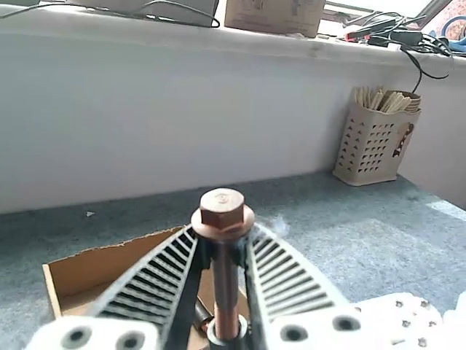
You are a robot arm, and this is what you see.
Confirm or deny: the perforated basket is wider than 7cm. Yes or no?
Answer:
Yes.
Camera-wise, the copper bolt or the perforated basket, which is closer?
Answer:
The copper bolt.
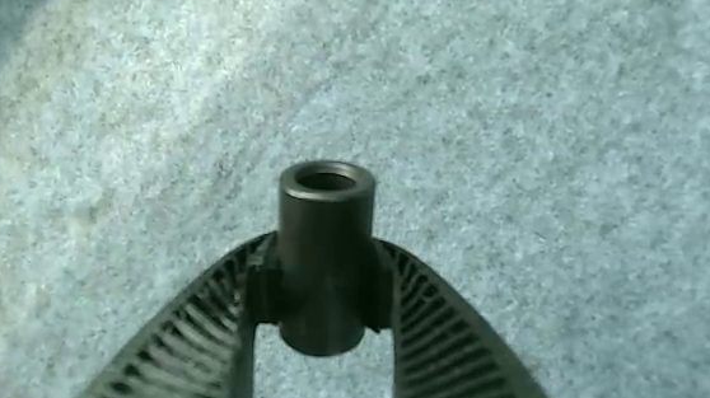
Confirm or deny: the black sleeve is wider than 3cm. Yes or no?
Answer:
No.
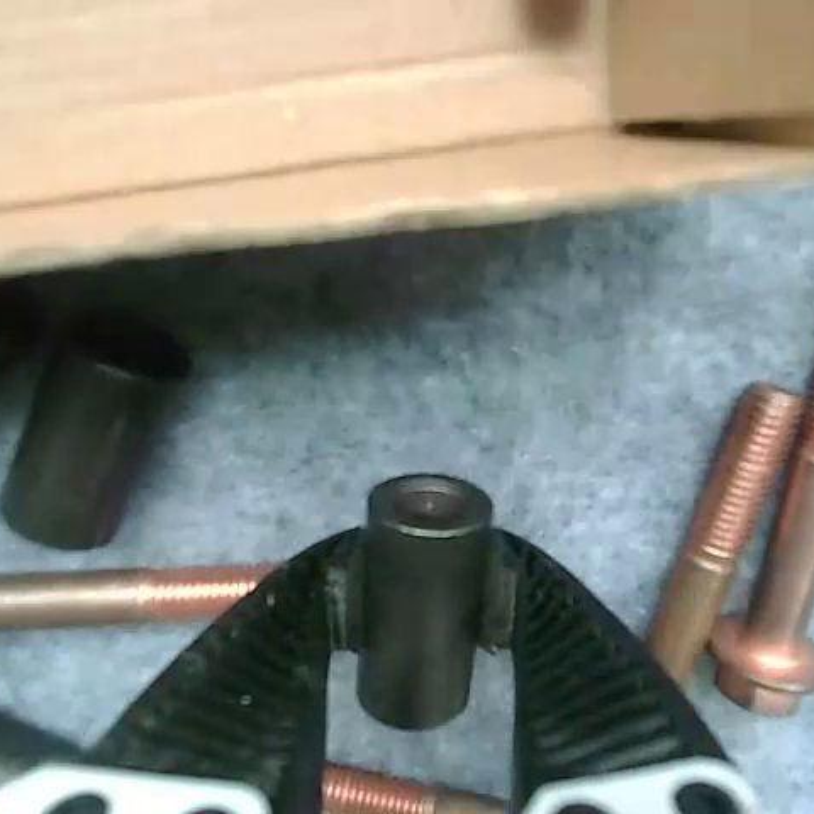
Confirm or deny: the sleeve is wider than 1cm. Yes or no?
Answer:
Yes.
